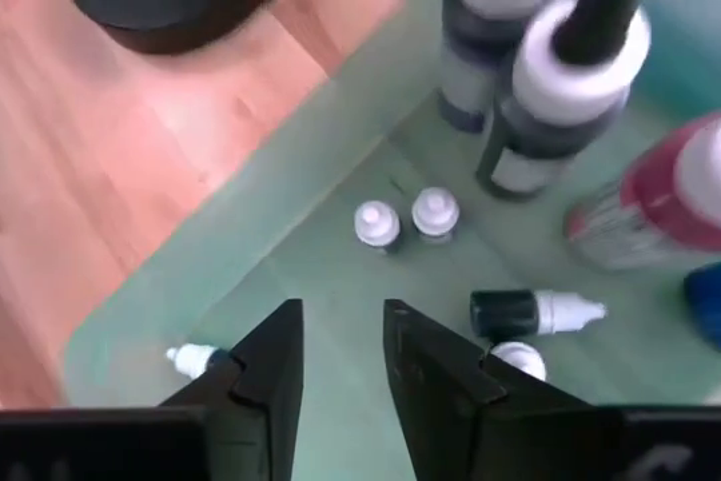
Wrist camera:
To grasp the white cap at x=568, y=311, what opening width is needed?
15 mm wide.

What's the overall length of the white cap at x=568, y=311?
27 mm or so.

